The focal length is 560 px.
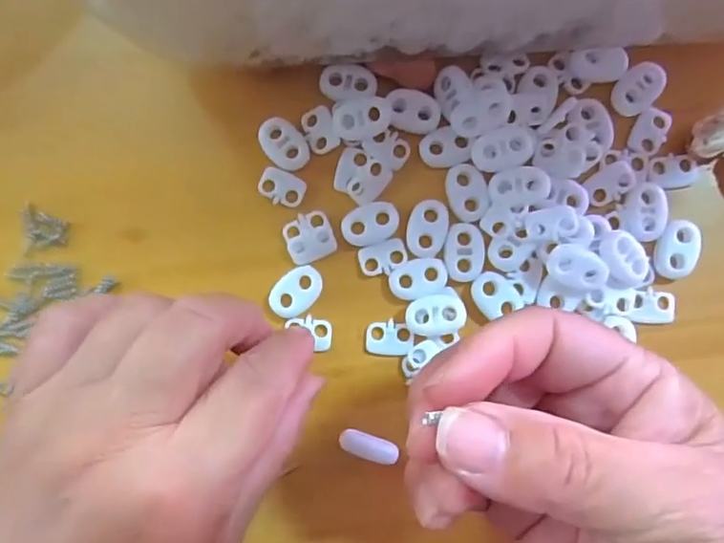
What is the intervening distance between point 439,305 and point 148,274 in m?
0.12

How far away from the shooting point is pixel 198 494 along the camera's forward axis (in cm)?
14.1

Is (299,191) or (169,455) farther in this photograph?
(299,191)

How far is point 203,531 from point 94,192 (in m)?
0.15

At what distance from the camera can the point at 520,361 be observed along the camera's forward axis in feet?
0.48

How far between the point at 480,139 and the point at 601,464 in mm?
124

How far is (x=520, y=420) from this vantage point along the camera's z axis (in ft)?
0.44

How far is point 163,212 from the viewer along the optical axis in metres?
0.23

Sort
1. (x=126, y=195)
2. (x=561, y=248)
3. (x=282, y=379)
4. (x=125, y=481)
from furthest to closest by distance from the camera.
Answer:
(x=126, y=195)
(x=561, y=248)
(x=282, y=379)
(x=125, y=481)

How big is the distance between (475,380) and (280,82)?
147mm

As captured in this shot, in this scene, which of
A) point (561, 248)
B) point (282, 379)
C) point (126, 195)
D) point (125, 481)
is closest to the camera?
point (125, 481)

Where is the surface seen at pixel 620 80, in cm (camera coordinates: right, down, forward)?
(10.0, -7.4, 21.7)

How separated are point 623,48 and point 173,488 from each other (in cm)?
21.6

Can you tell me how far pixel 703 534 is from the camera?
12.1cm

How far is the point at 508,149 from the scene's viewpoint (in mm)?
209

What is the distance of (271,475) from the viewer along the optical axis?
18.3 centimetres

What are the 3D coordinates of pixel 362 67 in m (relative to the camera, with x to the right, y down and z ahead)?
(0.000, -0.079, 0.219)

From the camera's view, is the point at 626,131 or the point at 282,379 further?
the point at 626,131

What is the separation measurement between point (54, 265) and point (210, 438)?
0.385 ft

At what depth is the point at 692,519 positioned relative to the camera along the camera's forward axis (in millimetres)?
121

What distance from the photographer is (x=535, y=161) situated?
0.22 metres

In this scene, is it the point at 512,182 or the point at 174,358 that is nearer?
the point at 174,358

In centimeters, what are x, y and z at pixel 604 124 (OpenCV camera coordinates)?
(9.2, -5.6, 21.4)
